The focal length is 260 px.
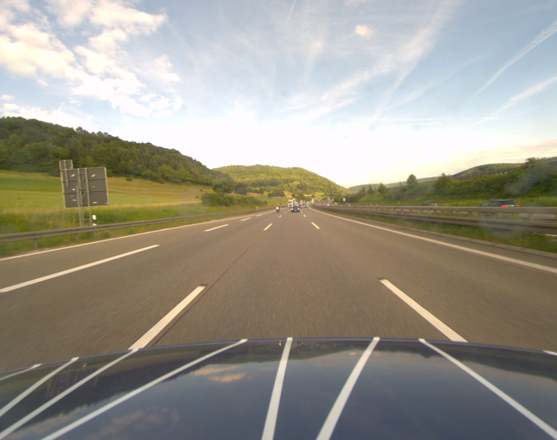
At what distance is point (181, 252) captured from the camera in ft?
32.6

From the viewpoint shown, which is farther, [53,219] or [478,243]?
[53,219]

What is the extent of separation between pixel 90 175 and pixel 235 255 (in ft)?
46.6

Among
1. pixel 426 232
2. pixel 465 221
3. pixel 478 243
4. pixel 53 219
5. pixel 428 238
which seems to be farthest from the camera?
pixel 53 219

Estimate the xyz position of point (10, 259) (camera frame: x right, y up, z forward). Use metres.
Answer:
(-9.50, -1.40, 9.68)

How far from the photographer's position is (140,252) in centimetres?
1019

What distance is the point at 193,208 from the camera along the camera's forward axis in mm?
41960

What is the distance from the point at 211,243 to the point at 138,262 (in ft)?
12.6

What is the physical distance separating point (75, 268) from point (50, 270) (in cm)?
55

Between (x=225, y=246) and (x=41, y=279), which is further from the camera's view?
(x=225, y=246)

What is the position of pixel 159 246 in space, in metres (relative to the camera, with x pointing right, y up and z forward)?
(-5.18, -1.16, 11.55)

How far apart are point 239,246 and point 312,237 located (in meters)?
4.10

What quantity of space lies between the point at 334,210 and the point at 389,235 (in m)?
32.3

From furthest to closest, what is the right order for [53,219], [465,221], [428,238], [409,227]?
[53,219]
[409,227]
[428,238]
[465,221]

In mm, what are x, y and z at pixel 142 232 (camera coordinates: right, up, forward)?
(-9069, -798, 17705)

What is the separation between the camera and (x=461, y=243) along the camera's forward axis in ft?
31.6

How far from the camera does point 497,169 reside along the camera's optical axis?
185ft

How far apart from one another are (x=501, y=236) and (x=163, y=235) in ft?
54.5

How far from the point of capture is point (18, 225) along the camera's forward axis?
623 inches

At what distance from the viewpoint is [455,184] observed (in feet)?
214

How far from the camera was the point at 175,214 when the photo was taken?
31.0 m

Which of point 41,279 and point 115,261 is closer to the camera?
point 41,279

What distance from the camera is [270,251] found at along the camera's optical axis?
937cm
